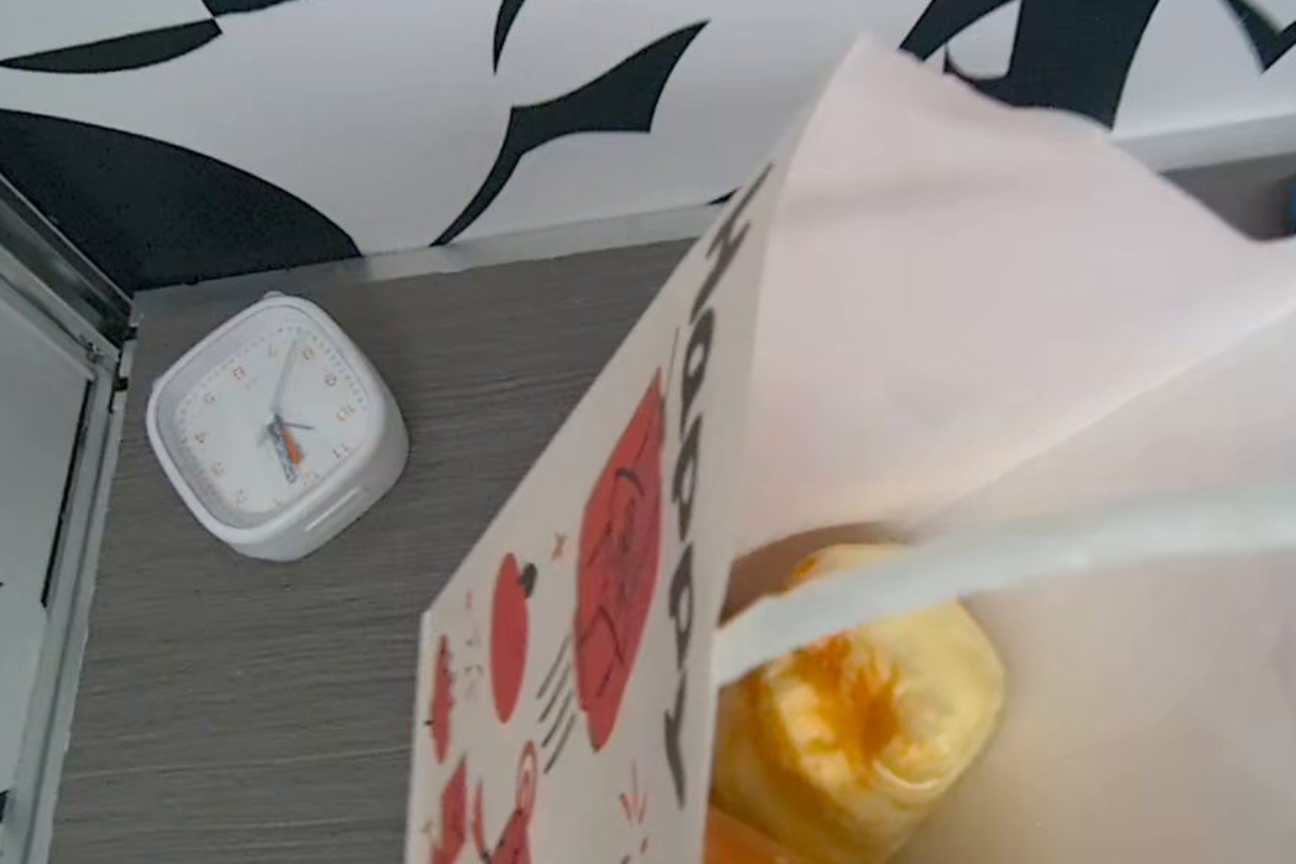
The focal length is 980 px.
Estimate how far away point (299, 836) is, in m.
0.391
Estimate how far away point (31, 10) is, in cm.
39.5
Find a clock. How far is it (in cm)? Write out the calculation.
Pixel: (280, 441)
Edge pixels: (203, 340), (349, 522)
Size in pixels = sqrt((349 - 203)^2 + (522 - 340)^2) = 233 px
True size: about 9.8 cm
Distance = focal length * true size / size in pixels = 980 * 9.8 / 233 = 41.2 cm
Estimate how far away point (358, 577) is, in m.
0.429
